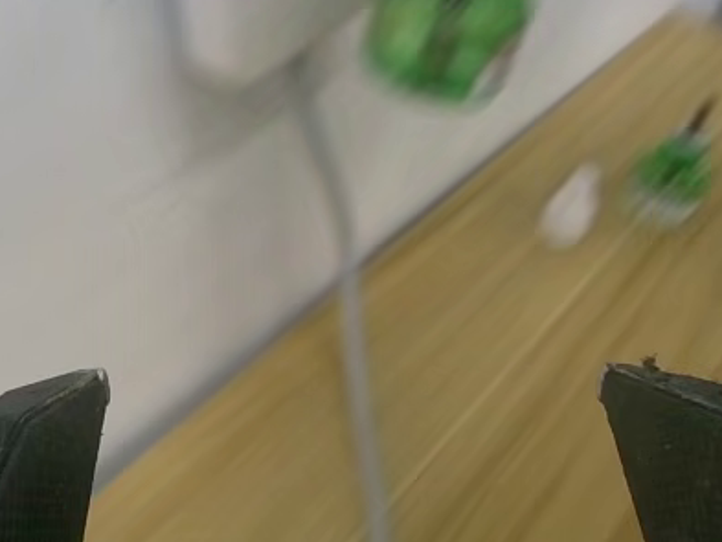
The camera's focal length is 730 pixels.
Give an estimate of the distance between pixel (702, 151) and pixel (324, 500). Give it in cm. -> 30.6
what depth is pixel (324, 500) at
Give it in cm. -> 30.1
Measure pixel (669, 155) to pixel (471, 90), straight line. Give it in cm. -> 26.9
